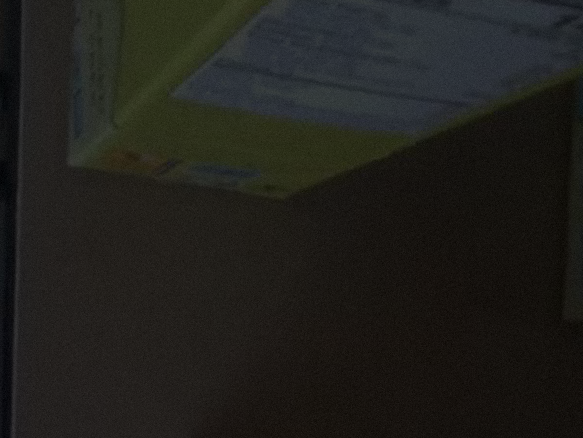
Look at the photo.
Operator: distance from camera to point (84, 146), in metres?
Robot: 0.229
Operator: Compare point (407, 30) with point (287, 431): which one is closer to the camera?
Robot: point (407, 30)
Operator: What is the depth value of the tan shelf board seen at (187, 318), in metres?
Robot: 0.248
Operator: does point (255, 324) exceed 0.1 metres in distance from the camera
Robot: yes
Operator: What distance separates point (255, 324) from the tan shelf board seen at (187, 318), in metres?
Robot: 0.015
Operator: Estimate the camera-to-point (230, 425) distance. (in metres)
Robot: 0.247
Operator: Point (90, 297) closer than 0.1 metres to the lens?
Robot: no
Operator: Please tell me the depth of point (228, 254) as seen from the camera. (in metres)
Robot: 0.252
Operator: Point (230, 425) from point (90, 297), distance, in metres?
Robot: 0.041
